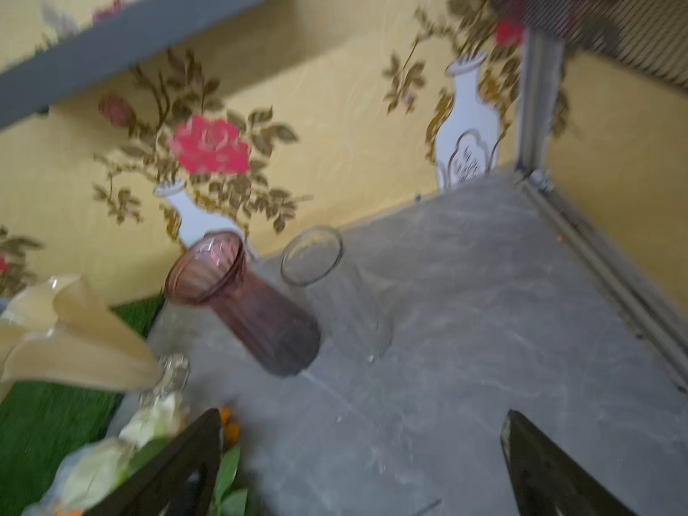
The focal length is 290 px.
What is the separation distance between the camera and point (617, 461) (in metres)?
0.27

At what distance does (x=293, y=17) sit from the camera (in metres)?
0.41

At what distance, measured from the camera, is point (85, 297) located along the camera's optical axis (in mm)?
395

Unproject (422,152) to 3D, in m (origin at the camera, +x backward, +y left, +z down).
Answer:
(-0.563, -0.155, -0.191)

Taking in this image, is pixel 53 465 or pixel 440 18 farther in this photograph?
pixel 53 465

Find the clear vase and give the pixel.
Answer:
(337,303)

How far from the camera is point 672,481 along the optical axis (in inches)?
9.83

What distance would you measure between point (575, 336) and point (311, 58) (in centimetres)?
51.1

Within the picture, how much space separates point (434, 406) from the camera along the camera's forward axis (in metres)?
0.35

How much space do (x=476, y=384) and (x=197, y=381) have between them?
0.44 meters

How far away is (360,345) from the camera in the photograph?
388 millimetres

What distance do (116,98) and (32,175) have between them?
217 mm

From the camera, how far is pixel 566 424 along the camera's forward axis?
0.30m

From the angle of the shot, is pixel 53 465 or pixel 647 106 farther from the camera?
pixel 53 465

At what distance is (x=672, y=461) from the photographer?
0.26 meters

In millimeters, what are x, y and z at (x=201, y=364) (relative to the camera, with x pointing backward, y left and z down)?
(-523, 250, 177)

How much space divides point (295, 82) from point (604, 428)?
1.884ft

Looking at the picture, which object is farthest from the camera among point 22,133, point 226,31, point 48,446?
point 48,446
